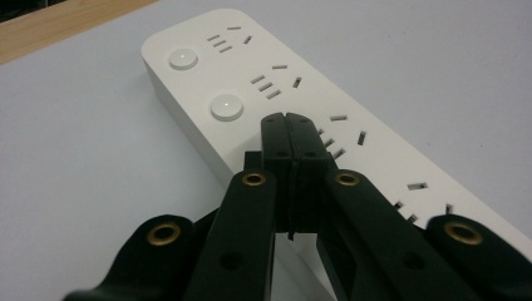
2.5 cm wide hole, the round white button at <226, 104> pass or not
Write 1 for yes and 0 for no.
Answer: 1
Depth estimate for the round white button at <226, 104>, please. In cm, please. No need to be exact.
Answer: In camera coordinates, the round white button at <226, 104> has a depth of 12 cm.
